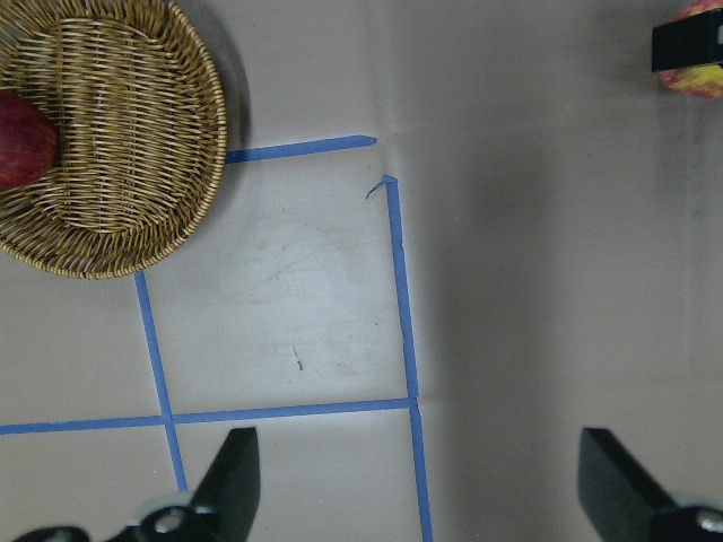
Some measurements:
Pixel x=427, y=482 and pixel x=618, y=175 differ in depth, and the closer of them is pixel x=618, y=175.
